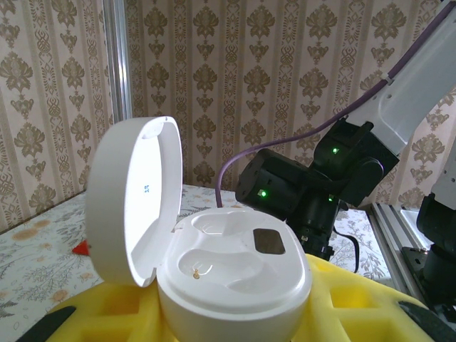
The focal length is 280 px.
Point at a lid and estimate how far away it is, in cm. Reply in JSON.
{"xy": [116, 238], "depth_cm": 6.2}
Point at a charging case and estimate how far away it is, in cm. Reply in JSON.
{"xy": [230, 268], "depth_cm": 7.6}
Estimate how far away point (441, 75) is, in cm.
28.9
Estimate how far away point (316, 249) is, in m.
0.31
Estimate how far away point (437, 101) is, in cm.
29.9
